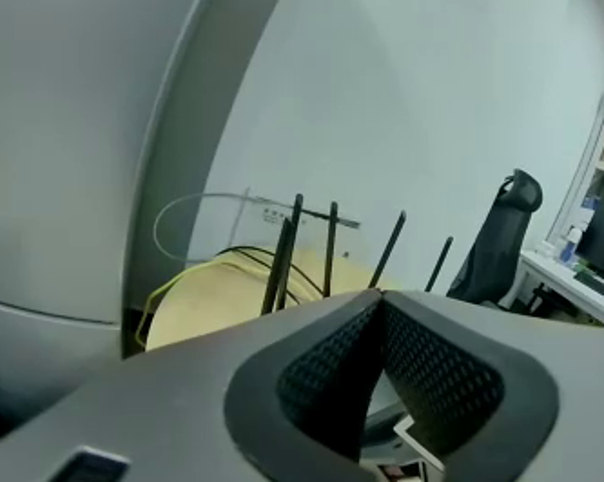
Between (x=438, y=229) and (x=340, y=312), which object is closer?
(x=340, y=312)

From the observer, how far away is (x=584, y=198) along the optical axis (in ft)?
4.120

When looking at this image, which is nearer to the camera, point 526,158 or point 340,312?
point 340,312

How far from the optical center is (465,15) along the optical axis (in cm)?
47.7

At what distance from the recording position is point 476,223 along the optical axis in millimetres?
879

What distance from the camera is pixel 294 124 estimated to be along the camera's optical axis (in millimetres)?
594

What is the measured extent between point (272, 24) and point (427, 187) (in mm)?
613

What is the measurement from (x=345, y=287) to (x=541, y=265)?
1.374m

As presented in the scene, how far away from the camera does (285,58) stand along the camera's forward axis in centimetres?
51.2

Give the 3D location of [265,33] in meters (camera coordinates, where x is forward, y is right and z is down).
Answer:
(0.478, -0.103, -0.421)

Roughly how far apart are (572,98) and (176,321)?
204.2cm

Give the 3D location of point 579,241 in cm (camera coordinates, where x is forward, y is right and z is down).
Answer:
(114.3, 161.1, 13.8)

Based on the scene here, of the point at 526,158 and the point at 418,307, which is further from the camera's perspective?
the point at 526,158

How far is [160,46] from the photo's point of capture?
229mm

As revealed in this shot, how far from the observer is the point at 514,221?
3.506ft

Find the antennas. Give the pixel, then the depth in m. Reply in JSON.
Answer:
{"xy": [287, 249], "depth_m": 0.305}

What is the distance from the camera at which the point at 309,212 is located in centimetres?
70.8

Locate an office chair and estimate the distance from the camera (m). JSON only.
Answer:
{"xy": [496, 234], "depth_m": 1.051}

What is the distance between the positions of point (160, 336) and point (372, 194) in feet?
1.887
